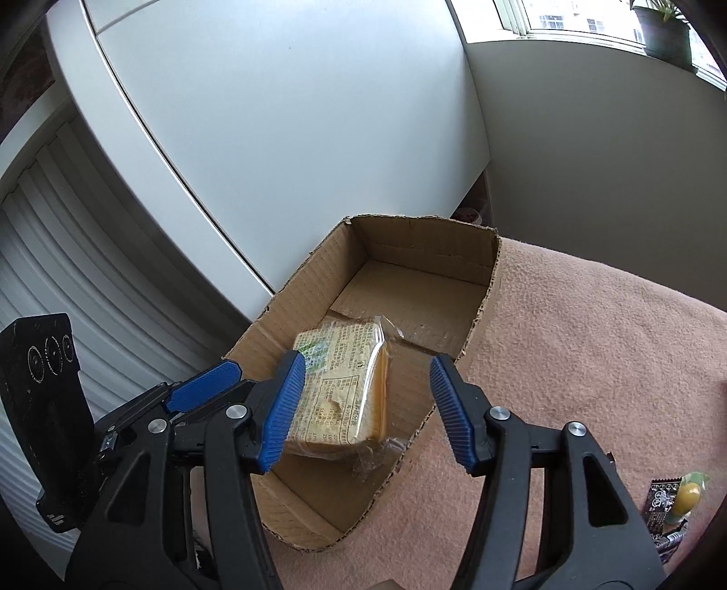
(1) Report the depth value at the white cabinet seen at column 272, row 135. (Unit: centimeters)
Solution: I'd estimate 24.1 centimeters.
(2) Report the depth value at the peach blanket seen at column 590, row 341. (Unit: centimeters)
Solution: I'd estimate 16.7 centimeters.
(3) Report the depth value at the box seen at column 409, row 236. (Unit: centimeters)
Solution: I'd estimate 26.6 centimeters.
(4) Report the depth value at the loaf seen at column 341, row 386. (Unit: centimeters)
Solution: I'd estimate 18.2 centimeters.
